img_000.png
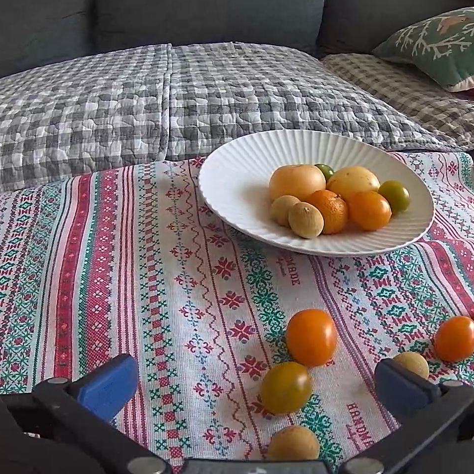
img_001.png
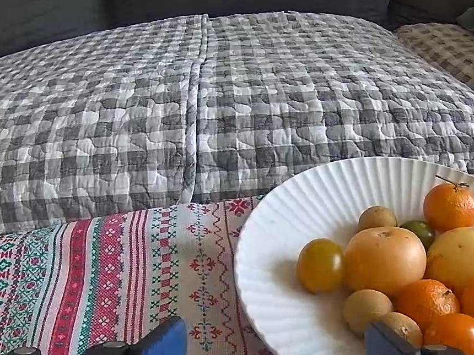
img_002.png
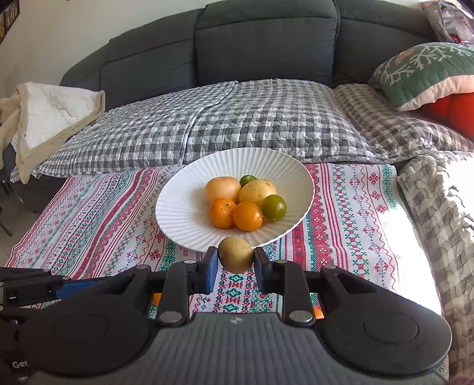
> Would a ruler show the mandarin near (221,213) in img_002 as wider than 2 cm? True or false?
true
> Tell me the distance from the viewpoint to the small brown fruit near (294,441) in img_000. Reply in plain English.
Relative to the camera, the small brown fruit near (294,441) in img_000 sits at a depth of 17.2 cm.
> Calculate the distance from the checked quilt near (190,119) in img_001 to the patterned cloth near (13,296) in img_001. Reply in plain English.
The distance separating the checked quilt near (190,119) in img_001 and the patterned cloth near (13,296) in img_001 is roughly 20.0 cm.
